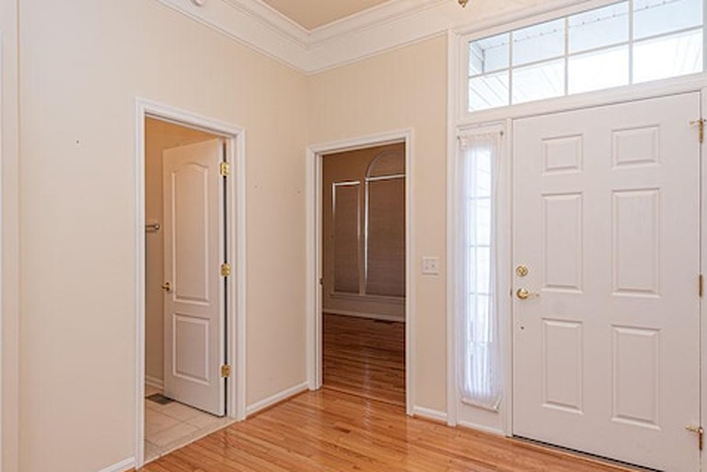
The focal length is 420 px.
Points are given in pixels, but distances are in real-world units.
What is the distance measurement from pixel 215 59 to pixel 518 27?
2154 millimetres

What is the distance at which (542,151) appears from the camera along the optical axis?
288 centimetres

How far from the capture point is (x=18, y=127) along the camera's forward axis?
1874 mm

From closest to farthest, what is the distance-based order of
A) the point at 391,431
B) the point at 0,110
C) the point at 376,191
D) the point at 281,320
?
the point at 0,110
the point at 391,431
the point at 281,320
the point at 376,191

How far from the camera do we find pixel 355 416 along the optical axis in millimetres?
3281

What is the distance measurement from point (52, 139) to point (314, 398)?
9.13ft

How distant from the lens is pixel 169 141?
3755 mm

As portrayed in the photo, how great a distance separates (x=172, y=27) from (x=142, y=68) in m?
0.41

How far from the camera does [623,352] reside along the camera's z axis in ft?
8.63

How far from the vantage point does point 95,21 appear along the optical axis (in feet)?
7.48

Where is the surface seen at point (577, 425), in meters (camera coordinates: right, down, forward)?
(1.42, 1.21, 2.75)

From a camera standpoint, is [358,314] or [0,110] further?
[358,314]

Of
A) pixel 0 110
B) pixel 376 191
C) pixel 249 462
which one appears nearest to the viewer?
pixel 0 110

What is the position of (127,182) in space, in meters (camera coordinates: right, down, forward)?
(-1.36, -0.32, 2.42)

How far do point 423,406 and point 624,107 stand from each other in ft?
8.02

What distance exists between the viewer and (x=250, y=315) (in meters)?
3.29

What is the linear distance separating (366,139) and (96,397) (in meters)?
2.67

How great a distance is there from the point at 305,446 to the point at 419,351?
1121 mm

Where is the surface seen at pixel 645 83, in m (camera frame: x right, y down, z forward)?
(1.70, -0.89, 2.60)

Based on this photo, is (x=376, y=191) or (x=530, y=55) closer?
(x=530, y=55)

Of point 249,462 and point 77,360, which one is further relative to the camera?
point 249,462

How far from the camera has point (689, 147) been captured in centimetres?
248

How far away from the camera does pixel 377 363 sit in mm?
4780
